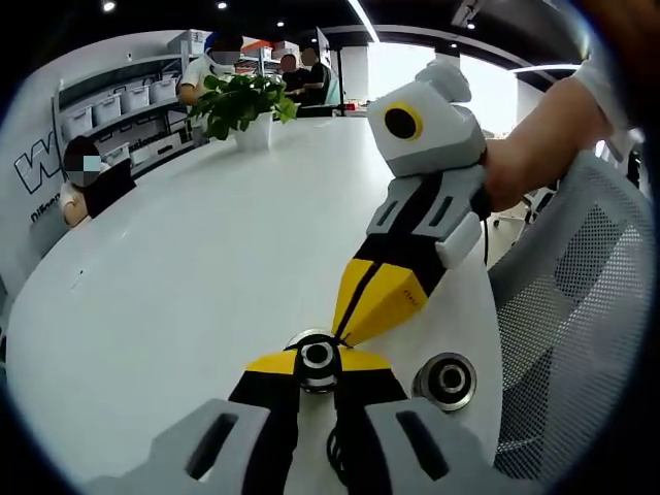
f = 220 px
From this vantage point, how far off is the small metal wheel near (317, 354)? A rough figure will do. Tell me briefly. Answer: Maybe 13 centimeters.
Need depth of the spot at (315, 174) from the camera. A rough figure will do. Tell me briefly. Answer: Approximately 41 centimeters.
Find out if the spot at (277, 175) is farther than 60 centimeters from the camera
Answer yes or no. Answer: No.
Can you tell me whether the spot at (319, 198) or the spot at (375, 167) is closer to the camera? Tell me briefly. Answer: Closer: the spot at (319, 198)
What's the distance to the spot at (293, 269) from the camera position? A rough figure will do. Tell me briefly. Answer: Somewhere near 21 centimeters.
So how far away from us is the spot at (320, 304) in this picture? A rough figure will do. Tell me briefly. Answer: Looks like 18 centimeters.
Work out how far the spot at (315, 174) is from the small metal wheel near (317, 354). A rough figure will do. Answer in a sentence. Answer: It comes to 36 centimeters.
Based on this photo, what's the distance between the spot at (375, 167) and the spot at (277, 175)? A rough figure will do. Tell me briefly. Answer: 21 centimeters or so.
